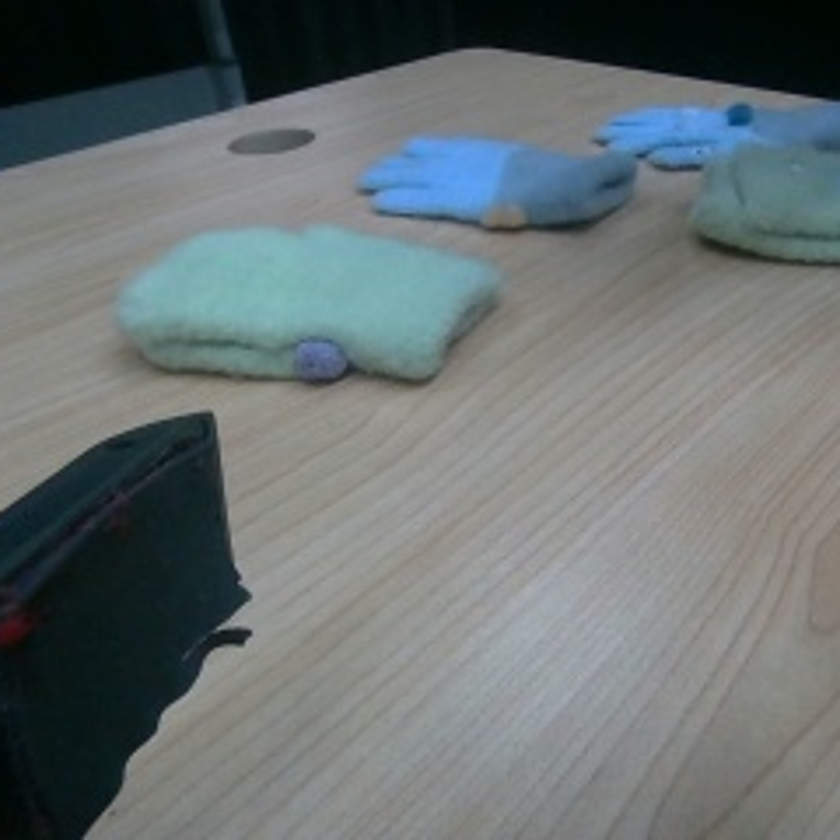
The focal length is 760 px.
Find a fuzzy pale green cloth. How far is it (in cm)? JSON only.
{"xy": [260, 288], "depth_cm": 23.9}
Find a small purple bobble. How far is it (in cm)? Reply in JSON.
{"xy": [320, 362], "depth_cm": 22.6}
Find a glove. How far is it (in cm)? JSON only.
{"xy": [502, 183], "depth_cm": 33.0}
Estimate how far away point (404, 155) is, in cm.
37.7
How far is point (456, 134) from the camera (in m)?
0.428
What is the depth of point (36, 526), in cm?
6.5
